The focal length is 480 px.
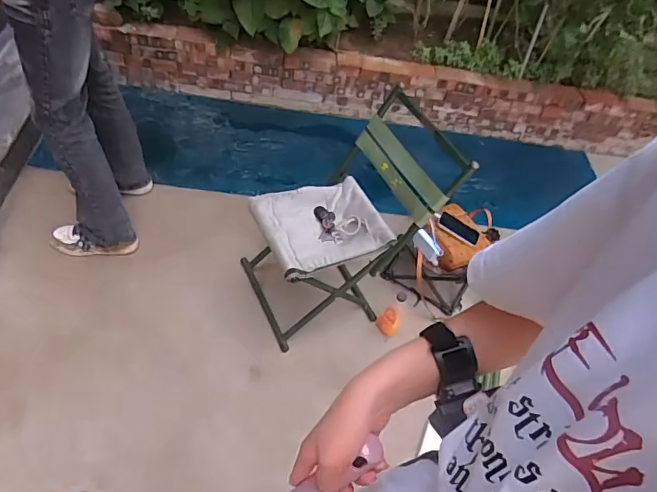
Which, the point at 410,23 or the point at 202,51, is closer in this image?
the point at 202,51

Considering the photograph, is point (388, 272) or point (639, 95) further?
point (639, 95)

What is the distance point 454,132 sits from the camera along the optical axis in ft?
7.663

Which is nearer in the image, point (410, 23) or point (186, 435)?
point (186, 435)

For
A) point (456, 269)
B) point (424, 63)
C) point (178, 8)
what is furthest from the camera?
point (424, 63)

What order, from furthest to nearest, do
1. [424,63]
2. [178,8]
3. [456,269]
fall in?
1. [424,63]
2. [178,8]
3. [456,269]

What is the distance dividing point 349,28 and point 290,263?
138.3 centimetres

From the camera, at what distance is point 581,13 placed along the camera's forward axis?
213.4 centimetres

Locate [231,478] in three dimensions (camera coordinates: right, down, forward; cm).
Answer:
(-25.8, 61.7, 124.7)

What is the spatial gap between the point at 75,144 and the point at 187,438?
0.861 m

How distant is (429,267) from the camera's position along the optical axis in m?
1.593

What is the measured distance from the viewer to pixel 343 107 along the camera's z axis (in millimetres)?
2278

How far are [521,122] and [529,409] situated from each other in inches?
87.77

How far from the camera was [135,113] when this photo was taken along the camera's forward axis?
6.675ft

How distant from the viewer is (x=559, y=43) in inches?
87.48

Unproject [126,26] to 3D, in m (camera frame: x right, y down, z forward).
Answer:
(-0.813, -0.883, 1.928)

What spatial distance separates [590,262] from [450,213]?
139.3 centimetres

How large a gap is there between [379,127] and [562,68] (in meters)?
1.170

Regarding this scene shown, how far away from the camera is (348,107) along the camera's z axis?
2275mm

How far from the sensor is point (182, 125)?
205.9cm

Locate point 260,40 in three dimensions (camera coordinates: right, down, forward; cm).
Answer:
(-28.2, -85.1, 200.4)

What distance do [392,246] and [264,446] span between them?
2.182 feet

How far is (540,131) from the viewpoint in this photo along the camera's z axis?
2.273 m
